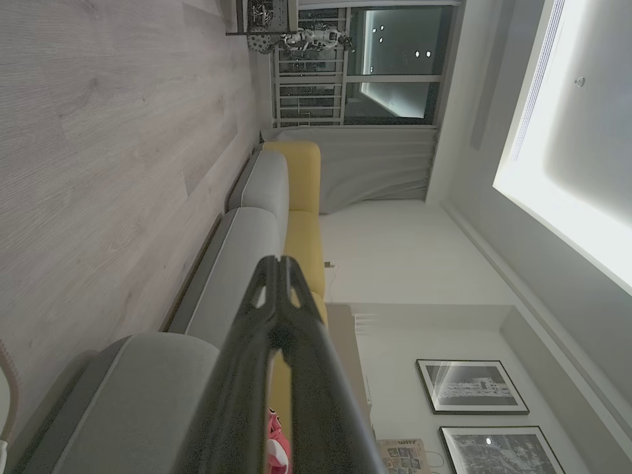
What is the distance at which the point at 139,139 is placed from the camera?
0.946 m

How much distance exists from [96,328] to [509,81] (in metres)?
4.077

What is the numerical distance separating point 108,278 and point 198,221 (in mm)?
753

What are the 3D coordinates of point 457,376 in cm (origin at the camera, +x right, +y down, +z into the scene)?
(104.0, 103.7, 249.5)

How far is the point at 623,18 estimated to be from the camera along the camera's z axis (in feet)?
7.706

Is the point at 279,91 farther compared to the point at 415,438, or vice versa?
the point at 279,91

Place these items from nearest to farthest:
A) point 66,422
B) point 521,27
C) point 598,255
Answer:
point 66,422 → point 598,255 → point 521,27

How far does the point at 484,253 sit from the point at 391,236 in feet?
2.985

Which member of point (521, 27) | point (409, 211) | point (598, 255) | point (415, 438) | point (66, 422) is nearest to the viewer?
point (66, 422)

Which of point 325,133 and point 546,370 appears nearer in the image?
point 546,370

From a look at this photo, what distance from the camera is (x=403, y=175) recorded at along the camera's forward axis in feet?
13.487

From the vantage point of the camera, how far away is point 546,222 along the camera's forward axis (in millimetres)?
2798

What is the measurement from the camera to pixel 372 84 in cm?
392.1

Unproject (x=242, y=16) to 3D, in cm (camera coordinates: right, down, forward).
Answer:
(-48.8, -147.9, 204.1)

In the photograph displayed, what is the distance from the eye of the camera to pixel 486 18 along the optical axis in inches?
134.18

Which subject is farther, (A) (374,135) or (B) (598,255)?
(A) (374,135)

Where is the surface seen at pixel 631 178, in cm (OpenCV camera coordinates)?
(223.5, -41.8, 236.5)

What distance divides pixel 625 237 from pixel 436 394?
5.670ft

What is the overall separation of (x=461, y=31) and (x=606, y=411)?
3567mm

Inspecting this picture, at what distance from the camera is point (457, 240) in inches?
142.80

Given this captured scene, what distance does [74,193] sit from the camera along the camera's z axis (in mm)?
657

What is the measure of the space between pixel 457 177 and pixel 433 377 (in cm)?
266.9

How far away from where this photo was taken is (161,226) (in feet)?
3.672
